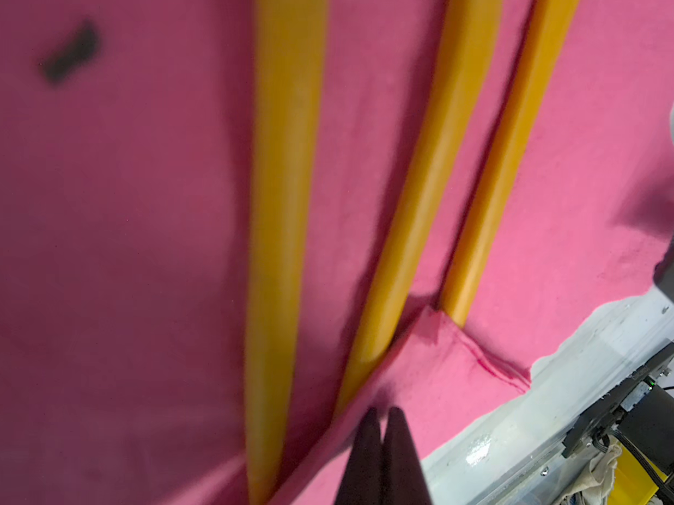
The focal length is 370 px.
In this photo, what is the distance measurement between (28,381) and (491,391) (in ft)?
0.377

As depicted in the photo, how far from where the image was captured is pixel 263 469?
0.085m

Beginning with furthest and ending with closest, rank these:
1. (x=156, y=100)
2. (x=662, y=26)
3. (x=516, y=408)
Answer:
1. (x=516, y=408)
2. (x=662, y=26)
3. (x=156, y=100)

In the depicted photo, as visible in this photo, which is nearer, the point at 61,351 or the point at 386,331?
the point at 61,351

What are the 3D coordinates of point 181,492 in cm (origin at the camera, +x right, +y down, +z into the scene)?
(-3.0, 4.4, 8.1)

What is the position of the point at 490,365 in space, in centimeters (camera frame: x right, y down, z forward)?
(4.6, 3.2, 10.8)

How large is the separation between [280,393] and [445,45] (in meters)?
0.063

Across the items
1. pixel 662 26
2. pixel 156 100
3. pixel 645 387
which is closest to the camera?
pixel 156 100

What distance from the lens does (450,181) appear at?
0.227 feet

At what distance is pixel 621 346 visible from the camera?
0.255m

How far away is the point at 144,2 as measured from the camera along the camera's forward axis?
1.51 inches

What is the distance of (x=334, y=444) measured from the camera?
8.6cm

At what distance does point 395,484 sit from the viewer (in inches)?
2.79

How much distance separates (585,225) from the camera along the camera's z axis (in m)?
0.101

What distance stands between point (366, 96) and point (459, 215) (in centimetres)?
3.6

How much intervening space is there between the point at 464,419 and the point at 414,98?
0.106 metres

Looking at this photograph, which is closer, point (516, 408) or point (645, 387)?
point (516, 408)

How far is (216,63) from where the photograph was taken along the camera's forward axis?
0.043 m

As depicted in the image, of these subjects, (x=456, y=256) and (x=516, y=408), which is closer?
(x=456, y=256)

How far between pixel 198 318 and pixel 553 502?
749 mm

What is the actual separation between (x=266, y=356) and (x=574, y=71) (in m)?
0.075

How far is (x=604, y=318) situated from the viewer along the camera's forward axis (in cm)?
18.9

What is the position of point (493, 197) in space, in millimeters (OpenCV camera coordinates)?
(32, -11, 72)
